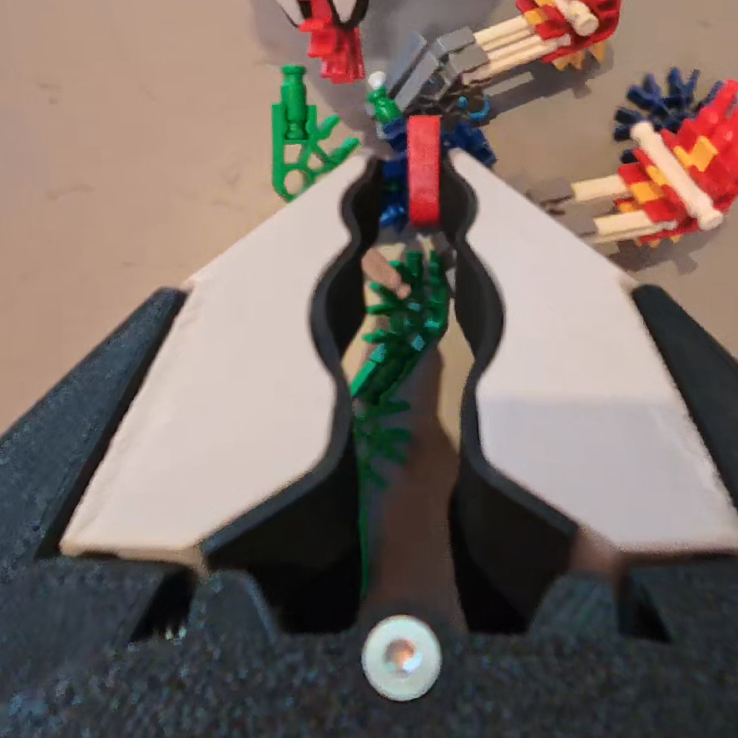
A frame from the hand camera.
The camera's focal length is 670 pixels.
- Can you tell me which is farther away, the green connector at (299,140) or the red connector at (422,170)? Answer in a sentence.
- Of the green connector at (299,140) and the red connector at (422,170), the camera is farther from the green connector.
- Estimate the distance from the camera to the grey table at (49,36). Answer in a sentence.
- The grey table at (49,36) is at a depth of 8.3 inches.
- Is the surface at (354,725) at less than 5 inches from the camera? Answer yes or no.
- yes
